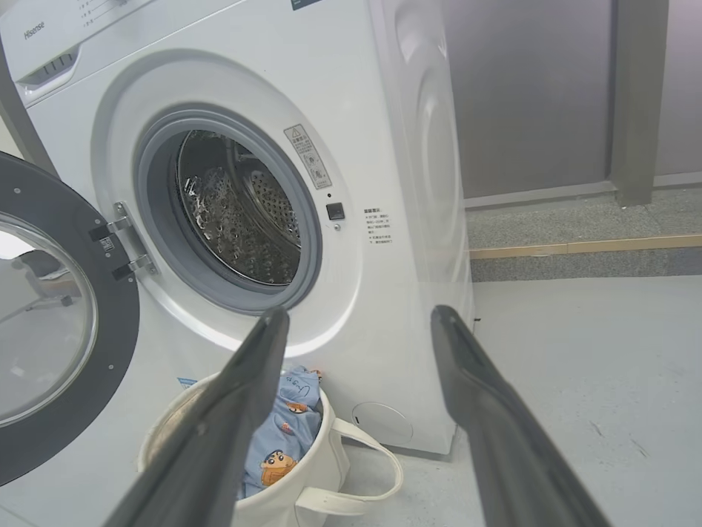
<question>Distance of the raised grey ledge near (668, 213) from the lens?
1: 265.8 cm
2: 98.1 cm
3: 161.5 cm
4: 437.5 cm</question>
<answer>2</answer>
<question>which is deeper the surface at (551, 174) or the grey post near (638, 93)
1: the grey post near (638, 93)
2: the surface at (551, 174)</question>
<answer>2</answer>
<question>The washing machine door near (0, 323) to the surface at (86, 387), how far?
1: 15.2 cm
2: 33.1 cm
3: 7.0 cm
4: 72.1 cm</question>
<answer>1</answer>
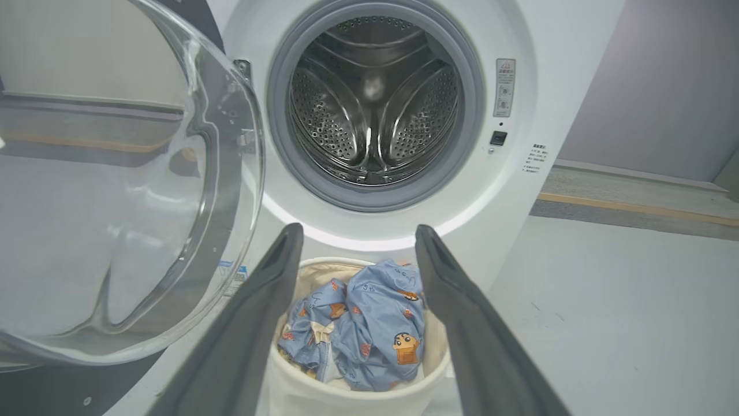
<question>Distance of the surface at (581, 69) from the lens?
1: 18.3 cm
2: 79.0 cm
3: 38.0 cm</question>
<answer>3</answer>
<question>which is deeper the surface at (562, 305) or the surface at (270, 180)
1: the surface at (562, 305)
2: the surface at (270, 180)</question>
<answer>1</answer>
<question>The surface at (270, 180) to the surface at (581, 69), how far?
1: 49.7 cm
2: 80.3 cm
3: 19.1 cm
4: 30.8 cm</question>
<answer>1</answer>
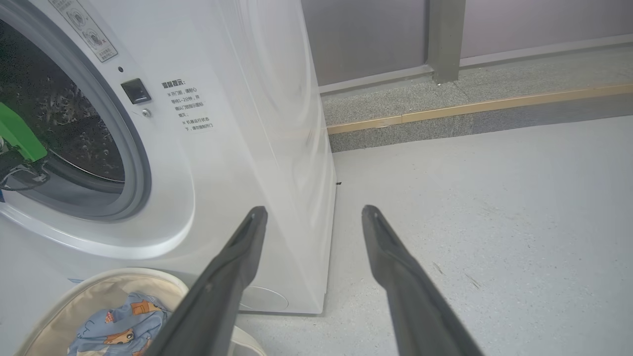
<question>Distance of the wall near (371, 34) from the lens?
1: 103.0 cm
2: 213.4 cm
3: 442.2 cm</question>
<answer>1</answer>
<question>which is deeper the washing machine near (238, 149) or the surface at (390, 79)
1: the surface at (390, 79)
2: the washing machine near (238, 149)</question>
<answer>1</answer>
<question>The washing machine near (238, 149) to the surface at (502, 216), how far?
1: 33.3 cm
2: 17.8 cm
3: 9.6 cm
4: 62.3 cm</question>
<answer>4</answer>
